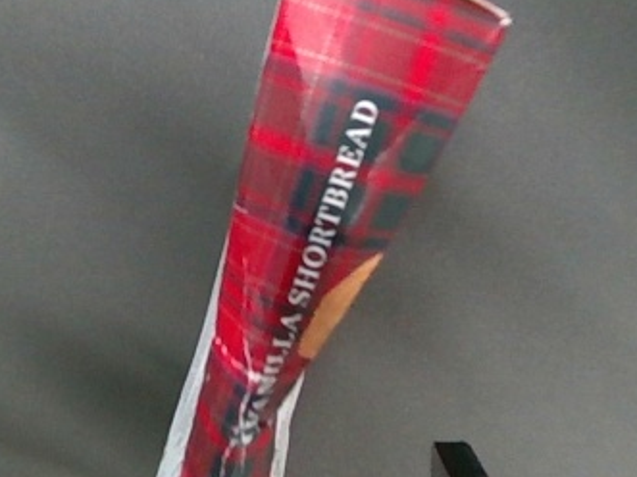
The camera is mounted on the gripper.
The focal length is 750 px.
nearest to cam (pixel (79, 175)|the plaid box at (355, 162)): The plaid box at (355, 162).
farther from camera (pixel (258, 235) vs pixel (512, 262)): Pixel (512, 262).
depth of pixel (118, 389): 11 in.
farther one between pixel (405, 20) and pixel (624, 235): Pixel (624, 235).
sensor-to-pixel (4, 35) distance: 9 in.
